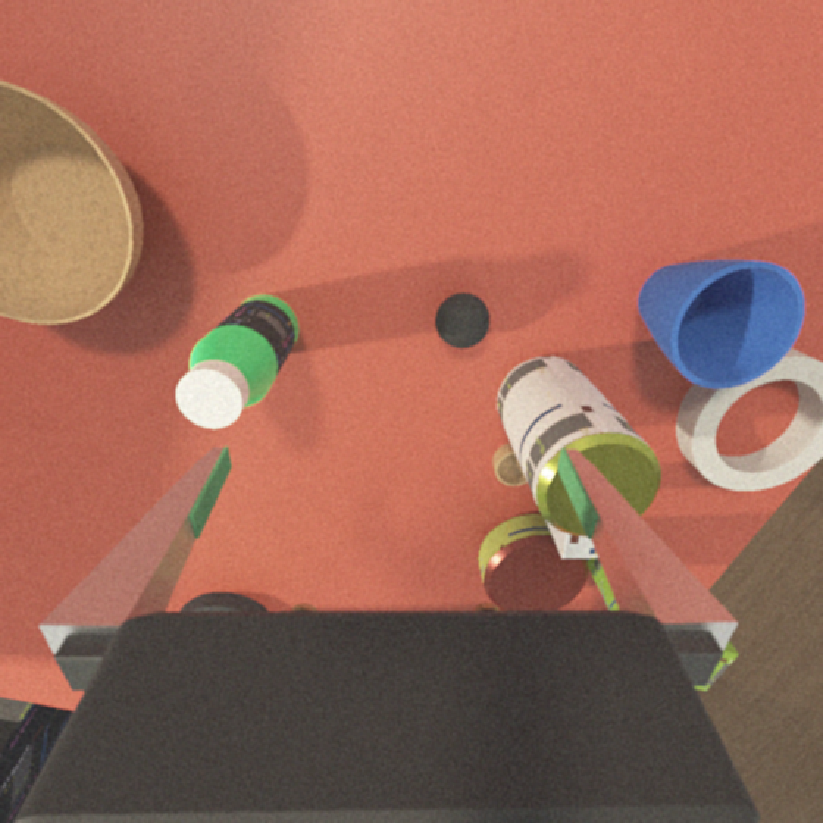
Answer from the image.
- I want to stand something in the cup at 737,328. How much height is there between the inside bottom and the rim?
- 7.1 centimeters
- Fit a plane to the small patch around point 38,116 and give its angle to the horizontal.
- 57°
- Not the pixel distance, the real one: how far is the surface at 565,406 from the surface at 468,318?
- 7.9 centimeters
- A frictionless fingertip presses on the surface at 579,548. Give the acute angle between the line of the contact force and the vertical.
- 0°
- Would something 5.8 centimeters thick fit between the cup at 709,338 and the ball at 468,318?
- Yes
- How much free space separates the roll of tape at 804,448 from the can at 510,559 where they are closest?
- 10.6 centimeters
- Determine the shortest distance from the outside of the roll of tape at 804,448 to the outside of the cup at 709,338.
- 3.8 centimeters
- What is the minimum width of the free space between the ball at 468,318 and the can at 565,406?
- 3.8 centimeters
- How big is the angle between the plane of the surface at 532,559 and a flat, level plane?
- 0°
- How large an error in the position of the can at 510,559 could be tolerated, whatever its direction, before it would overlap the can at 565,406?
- 7.0 centimeters
